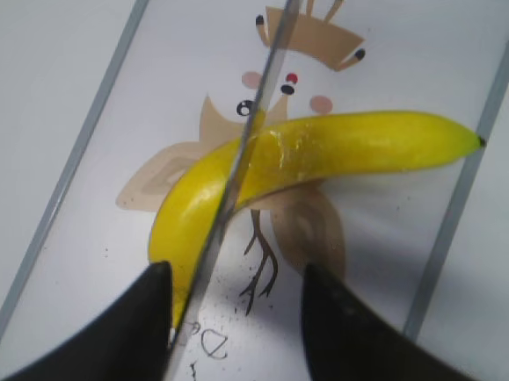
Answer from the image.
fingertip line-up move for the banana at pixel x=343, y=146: right 52 millimeters and up 16 millimeters
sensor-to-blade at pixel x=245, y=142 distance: 225 millimeters
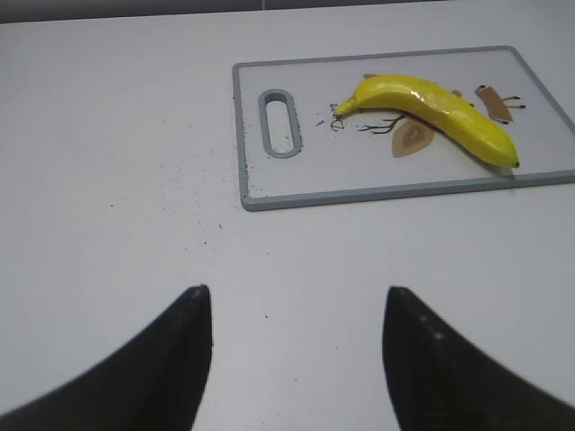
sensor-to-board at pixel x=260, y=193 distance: 420 millimeters
